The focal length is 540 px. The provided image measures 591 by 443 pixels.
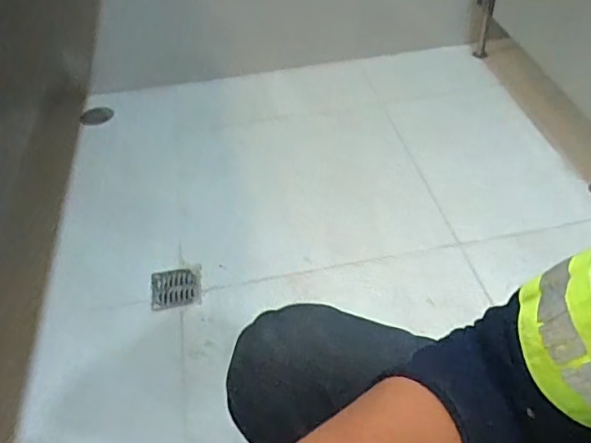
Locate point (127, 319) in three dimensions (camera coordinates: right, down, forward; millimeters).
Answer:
(-330, 193, 1070)

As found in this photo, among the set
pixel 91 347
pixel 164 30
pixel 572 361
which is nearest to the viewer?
pixel 572 361

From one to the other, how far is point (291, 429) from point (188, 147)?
3.792 feet

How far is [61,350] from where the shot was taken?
1021mm

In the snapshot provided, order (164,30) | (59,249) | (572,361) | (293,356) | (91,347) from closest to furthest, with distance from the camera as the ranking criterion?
(572,361)
(293,356)
(91,347)
(59,249)
(164,30)

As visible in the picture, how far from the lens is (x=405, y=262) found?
1.091 metres

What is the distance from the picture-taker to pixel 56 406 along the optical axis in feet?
3.095

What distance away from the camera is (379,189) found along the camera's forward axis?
1.532 meters

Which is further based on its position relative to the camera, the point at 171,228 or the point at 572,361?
the point at 171,228

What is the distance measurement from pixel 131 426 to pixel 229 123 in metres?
0.851

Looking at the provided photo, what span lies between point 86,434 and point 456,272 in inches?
29.17

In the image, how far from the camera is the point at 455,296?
1.054 m

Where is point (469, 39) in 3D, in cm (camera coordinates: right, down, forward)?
(53.5, -55.8, 164.4)

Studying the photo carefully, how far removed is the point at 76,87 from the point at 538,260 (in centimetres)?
125.1

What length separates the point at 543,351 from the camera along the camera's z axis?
10.68 inches

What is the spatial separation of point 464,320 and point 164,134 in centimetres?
101.6

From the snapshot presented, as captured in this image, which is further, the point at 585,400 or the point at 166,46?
the point at 166,46

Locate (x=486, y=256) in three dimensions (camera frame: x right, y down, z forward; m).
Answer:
(0.393, 0.072, 1.101)

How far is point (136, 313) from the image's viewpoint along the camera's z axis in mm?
1085

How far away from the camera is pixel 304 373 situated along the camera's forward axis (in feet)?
1.339

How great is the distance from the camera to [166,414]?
3.160 feet

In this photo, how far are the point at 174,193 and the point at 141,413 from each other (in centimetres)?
55.8

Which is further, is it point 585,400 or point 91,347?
point 91,347
